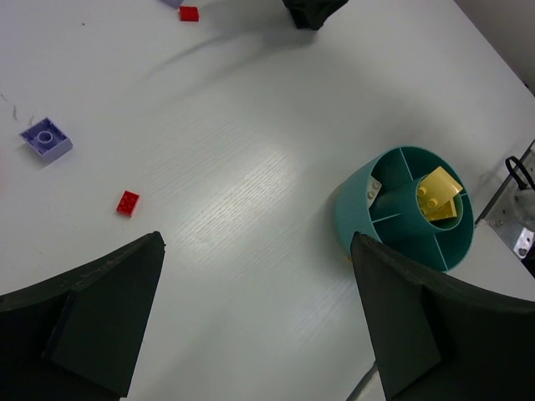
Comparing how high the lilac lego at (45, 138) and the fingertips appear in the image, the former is higher.
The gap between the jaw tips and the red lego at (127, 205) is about 24.8 centimeters.
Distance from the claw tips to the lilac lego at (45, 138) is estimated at 30.7 centimeters.
